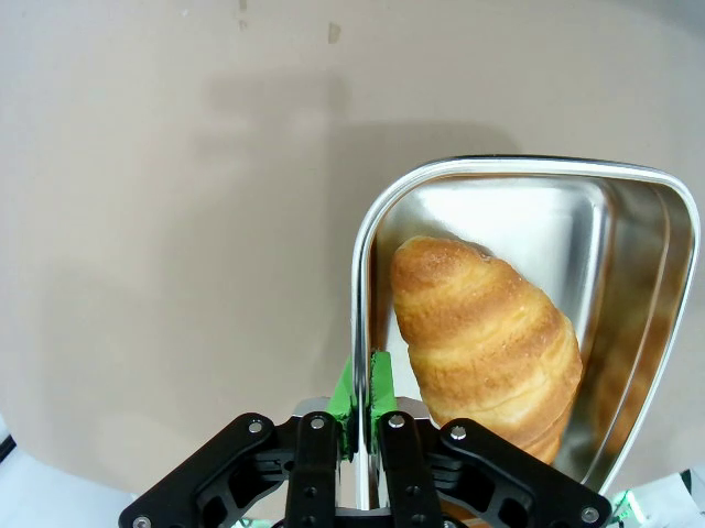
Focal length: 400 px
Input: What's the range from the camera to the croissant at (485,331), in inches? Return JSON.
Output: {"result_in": 5.9}
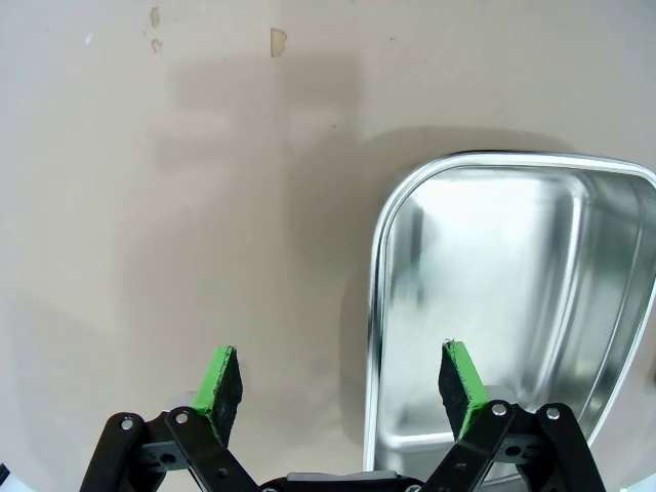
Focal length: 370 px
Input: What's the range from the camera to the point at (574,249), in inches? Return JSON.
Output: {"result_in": 6.4}
